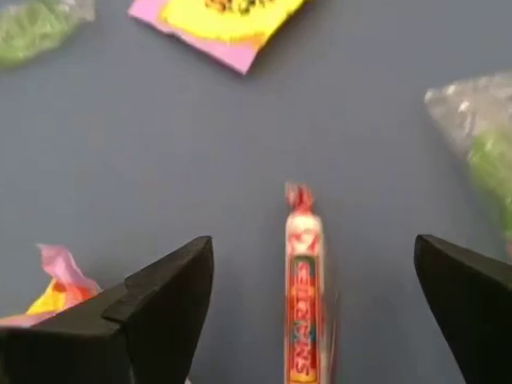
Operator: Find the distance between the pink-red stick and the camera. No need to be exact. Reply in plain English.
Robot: 4 inches or so.
